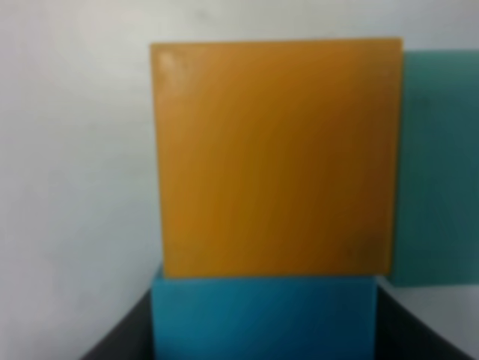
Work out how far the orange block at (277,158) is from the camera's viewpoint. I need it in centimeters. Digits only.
8.6
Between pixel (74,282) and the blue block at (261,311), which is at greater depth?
pixel (74,282)
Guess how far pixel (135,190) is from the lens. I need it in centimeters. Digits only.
11.8
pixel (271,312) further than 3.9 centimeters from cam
Yes.
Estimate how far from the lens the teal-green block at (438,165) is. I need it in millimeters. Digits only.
88
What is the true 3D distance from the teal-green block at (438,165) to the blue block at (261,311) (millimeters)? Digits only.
45
